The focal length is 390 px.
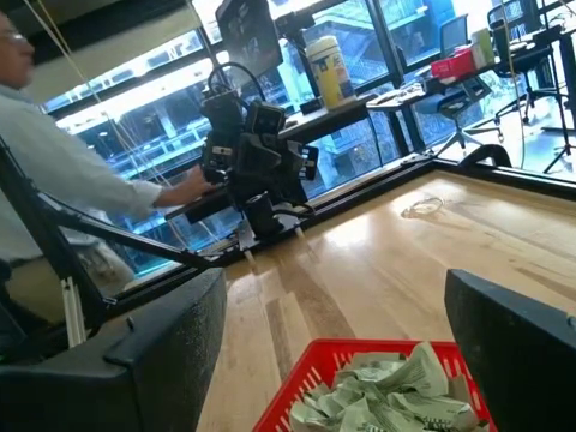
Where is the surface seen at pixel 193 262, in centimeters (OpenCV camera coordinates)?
(-18.7, 9.2, 78.9)

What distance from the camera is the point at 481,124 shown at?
127.25 inches

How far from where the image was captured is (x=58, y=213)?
25.66 inches

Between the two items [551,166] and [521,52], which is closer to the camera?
[551,166]

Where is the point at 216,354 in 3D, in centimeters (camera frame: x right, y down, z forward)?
(-1.8, 3.5, 9.8)

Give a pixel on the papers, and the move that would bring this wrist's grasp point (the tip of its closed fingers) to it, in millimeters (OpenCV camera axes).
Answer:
(388, 390), offset (52, 97, 147)

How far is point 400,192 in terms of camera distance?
785mm

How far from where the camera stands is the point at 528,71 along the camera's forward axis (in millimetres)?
3004

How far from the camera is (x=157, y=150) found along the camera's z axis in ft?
10.603

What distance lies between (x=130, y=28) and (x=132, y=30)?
0.025 m

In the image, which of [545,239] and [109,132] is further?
[109,132]

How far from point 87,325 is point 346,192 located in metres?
0.561

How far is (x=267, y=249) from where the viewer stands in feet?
2.572

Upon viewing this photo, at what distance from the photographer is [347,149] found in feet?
10.327

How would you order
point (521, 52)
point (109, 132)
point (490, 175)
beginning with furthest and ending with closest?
point (109, 132) > point (521, 52) > point (490, 175)

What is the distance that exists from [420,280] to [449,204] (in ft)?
0.741

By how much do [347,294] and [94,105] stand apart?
3.259 m

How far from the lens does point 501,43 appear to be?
269.1 cm
